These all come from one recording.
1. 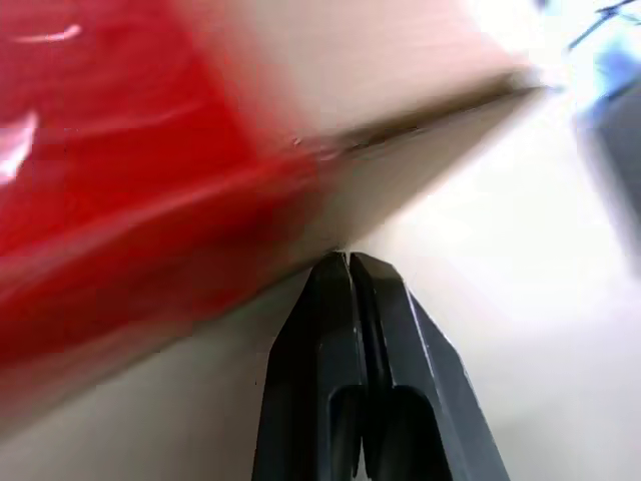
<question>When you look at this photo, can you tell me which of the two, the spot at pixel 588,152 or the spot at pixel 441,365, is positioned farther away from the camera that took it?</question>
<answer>The spot at pixel 588,152.</answer>
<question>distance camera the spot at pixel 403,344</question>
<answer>63 millimetres.</answer>
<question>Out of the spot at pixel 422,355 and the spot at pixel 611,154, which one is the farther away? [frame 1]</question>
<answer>The spot at pixel 611,154.</answer>
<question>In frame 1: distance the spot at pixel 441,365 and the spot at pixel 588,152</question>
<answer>151 millimetres.</answer>
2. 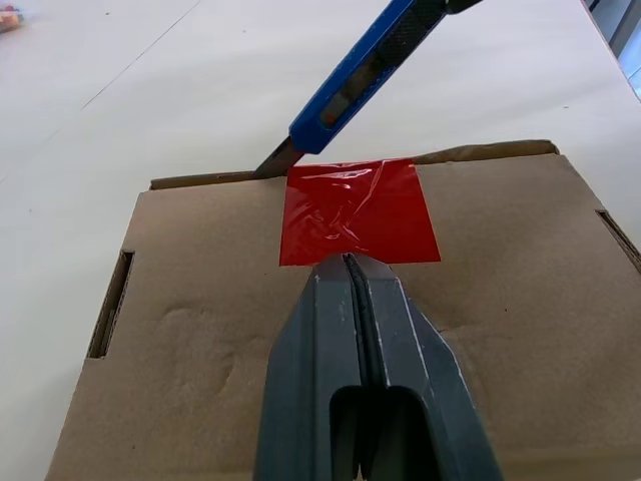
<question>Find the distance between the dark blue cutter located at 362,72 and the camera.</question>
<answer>123 millimetres.</answer>
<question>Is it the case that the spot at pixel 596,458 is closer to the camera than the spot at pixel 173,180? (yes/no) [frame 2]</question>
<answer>Yes.</answer>
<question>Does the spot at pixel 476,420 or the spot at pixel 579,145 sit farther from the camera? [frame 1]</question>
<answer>The spot at pixel 579,145.</answer>
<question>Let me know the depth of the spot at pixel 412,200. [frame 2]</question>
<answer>124 millimetres.</answer>
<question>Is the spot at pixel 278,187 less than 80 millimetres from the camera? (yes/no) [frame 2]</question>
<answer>No.</answer>
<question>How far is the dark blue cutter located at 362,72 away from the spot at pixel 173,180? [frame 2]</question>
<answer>75 millimetres.</answer>
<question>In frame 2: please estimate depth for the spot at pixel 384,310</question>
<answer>68 millimetres.</answer>
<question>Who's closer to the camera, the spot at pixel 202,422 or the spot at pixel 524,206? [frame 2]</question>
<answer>The spot at pixel 202,422.</answer>
